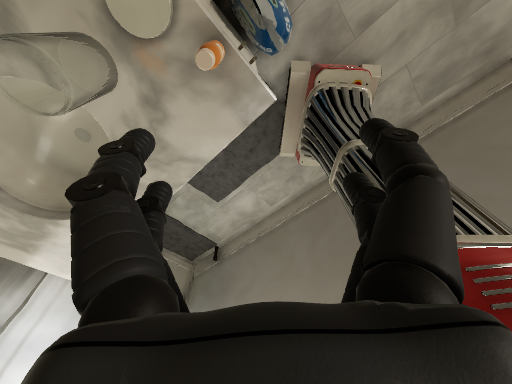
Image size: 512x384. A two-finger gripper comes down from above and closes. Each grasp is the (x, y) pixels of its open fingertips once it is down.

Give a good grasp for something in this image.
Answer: [[197, 37], [220, 72]]

